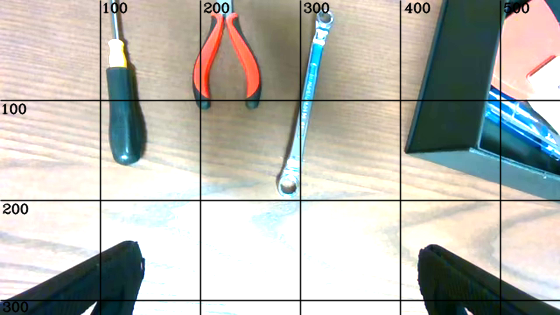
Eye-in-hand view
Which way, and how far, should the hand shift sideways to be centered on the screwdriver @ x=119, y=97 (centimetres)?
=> 12.4 cm to the left.
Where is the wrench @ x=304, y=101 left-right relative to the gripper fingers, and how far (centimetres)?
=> 1.9 cm to the right.
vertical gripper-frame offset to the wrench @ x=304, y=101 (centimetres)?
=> 0.9 cm up.
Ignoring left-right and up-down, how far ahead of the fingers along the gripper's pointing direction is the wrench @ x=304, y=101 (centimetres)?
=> 17.0 cm.
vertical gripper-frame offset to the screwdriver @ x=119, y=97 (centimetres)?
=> 1.9 cm up.
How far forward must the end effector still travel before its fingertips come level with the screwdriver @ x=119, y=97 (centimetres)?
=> 14.3 cm.
